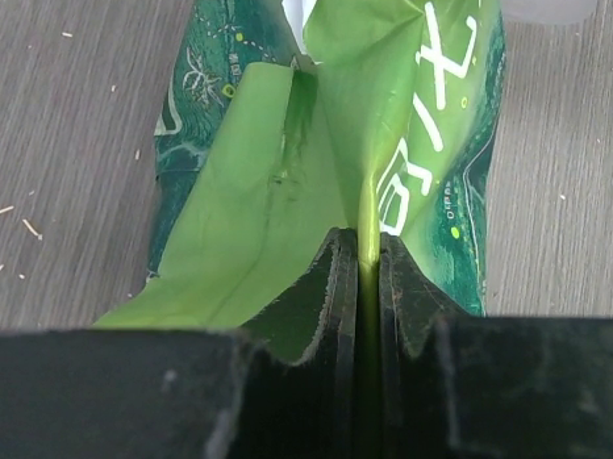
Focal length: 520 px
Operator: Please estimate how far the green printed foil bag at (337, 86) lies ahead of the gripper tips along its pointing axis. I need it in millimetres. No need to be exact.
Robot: about 23 mm
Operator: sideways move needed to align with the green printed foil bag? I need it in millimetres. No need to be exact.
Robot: left: 7 mm
